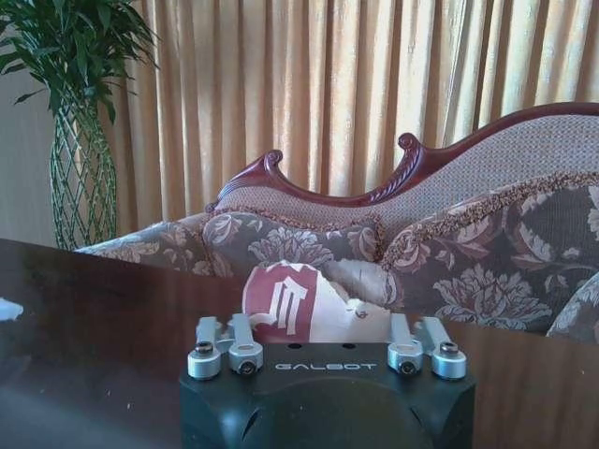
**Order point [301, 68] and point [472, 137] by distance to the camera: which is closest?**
point [472, 137]

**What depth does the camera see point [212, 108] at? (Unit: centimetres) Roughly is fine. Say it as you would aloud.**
two hundred twenty-five centimetres

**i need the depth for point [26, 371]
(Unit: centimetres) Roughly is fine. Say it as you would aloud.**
twenty-two centimetres

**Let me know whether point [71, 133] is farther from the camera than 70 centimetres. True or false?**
true

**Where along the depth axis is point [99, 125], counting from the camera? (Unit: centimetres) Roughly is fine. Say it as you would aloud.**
one hundred eighty-five centimetres

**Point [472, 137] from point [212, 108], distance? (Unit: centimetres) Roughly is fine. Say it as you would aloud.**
one hundred fifty-three centimetres

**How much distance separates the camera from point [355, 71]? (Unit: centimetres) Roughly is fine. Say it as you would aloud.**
one hundred eighty-nine centimetres

